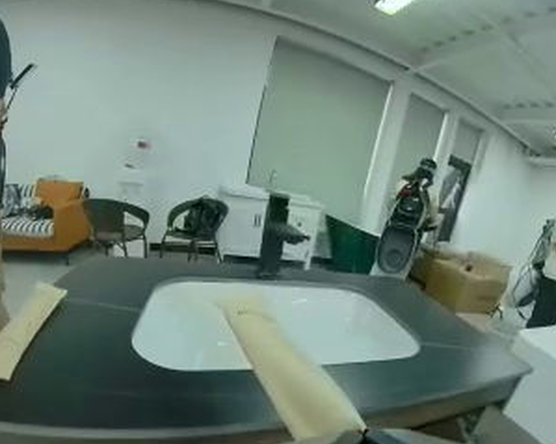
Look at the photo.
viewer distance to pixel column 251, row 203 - 280.6 centimetres.
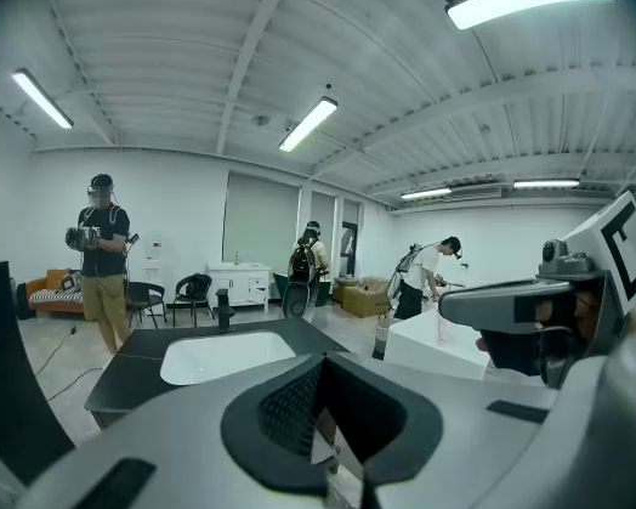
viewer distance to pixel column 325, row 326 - 267.6 centimetres.
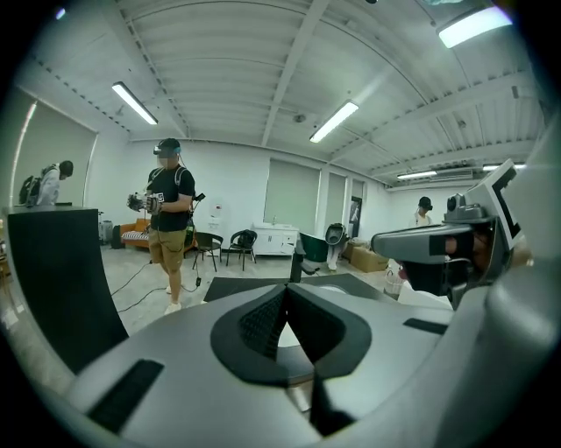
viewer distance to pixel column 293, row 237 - 299.7 centimetres.
